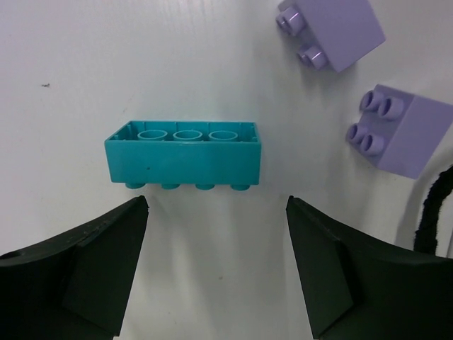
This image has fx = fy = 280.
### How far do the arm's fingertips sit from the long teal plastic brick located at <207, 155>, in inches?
approximately 2 inches

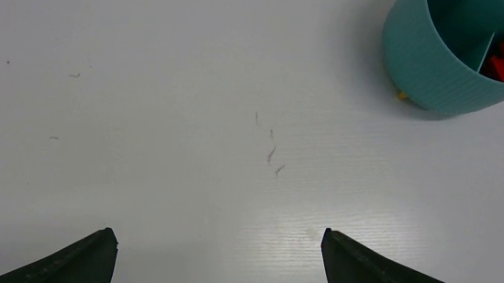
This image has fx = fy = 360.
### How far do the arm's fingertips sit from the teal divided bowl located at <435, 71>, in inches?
approximately 11 inches

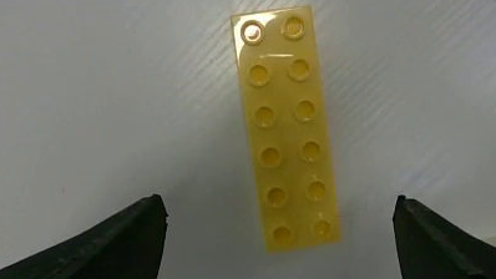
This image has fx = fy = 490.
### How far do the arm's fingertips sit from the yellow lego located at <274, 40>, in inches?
approximately 3 inches

